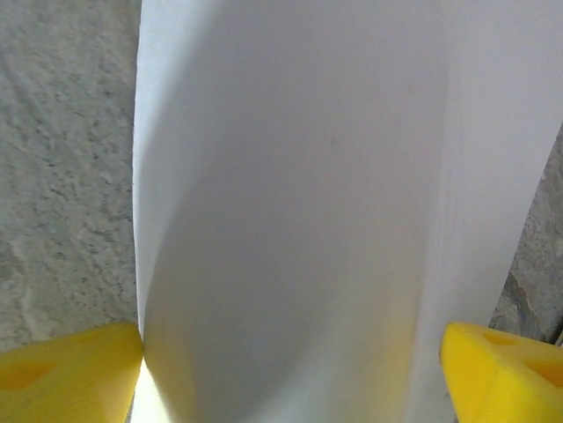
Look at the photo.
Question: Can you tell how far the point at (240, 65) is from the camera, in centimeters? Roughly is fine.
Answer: ~9 cm.

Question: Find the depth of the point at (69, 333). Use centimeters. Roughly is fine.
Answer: ~9 cm.

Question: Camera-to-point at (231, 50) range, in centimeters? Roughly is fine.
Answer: ~9 cm.

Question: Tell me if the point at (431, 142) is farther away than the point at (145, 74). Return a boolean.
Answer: True

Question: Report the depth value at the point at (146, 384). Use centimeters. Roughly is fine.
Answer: ~10 cm.

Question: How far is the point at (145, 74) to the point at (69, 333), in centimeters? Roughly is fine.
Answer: ~7 cm.

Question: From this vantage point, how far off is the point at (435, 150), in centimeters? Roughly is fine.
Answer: ~13 cm.

